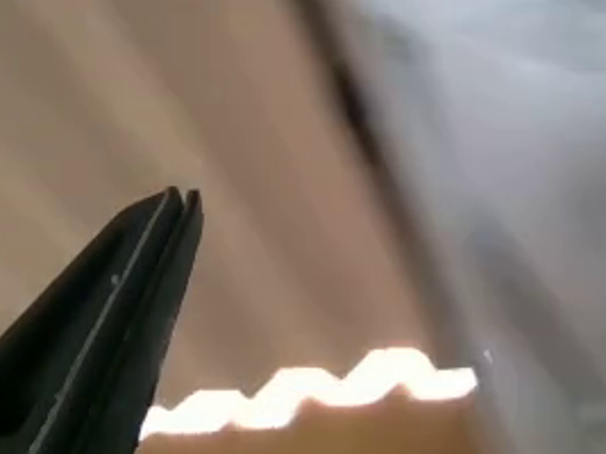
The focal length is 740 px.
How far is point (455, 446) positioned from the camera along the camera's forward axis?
124.2 centimetres

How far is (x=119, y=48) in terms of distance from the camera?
0.855 meters

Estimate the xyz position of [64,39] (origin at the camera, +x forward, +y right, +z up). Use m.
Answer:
(0.851, -0.254, 0.204)

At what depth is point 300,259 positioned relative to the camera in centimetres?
113.0

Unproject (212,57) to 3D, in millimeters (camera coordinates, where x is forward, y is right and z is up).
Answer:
(875, -100, 194)

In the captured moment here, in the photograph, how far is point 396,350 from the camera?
1329 mm

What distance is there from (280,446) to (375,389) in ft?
0.673

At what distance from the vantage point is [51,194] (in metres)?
1.011

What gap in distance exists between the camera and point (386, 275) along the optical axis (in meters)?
1.162

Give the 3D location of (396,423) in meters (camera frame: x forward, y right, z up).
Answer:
(1.312, 0.170, -0.354)

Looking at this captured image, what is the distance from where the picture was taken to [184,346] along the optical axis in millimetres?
1283

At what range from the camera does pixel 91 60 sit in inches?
34.20

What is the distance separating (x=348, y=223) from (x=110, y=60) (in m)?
0.392

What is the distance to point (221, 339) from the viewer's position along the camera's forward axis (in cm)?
128.5

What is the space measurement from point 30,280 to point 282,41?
1.817 ft
